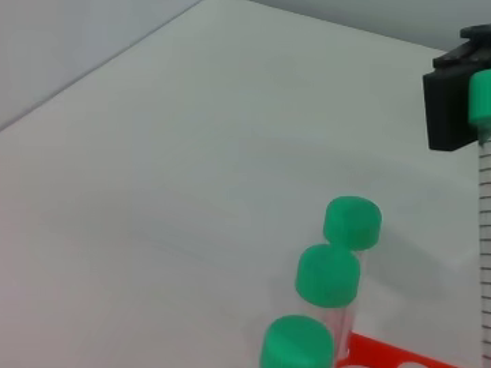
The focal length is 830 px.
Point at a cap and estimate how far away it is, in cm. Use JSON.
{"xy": [296, 348], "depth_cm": 23.9}
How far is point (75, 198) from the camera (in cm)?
48.5
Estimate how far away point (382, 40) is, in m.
0.799
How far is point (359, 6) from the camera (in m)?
0.821
